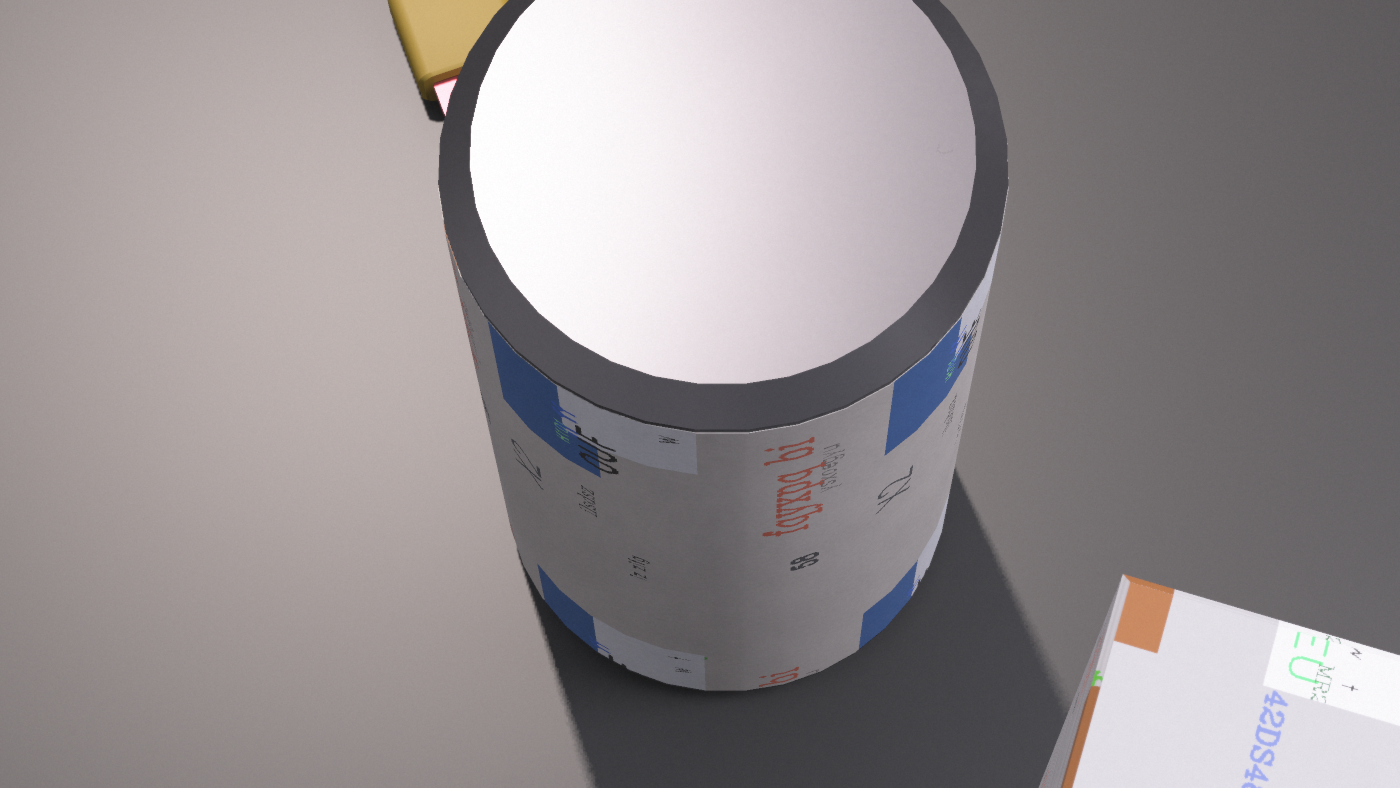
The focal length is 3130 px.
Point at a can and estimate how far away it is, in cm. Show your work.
Pixel: (724, 312)
Endpoints: (470, 346), (978, 346)
Size in pixels = 978 - 470 = 508 px
True size ≈ 6.1 cm
Depth = focal length × true size / size in pixels = 3130 × 6.1 / 508 = 37.6 cm
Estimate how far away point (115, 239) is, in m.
0.487
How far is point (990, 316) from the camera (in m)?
0.481
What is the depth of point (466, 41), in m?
0.488
